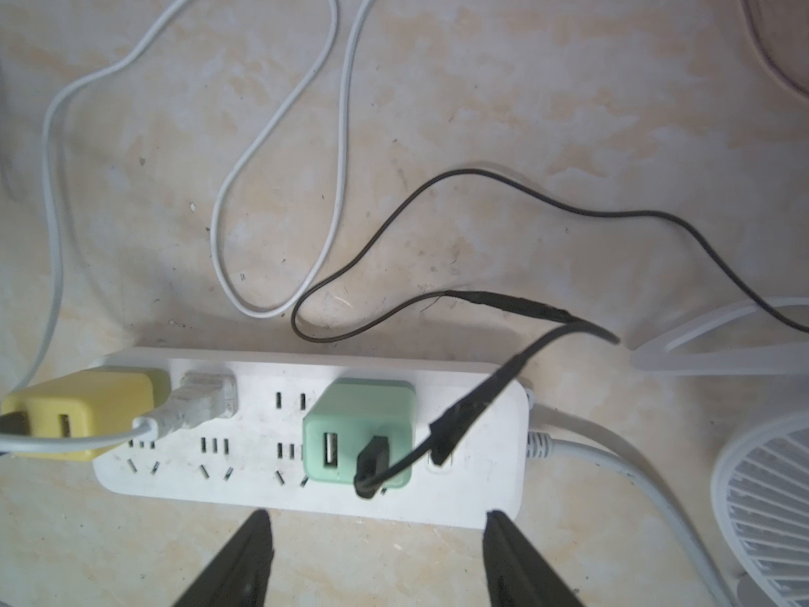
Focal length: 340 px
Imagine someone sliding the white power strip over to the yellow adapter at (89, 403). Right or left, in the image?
left
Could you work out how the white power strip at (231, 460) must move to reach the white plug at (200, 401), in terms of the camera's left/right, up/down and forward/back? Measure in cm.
left 0.5 cm, up 3.3 cm, back 2.0 cm
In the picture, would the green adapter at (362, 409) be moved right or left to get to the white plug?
left
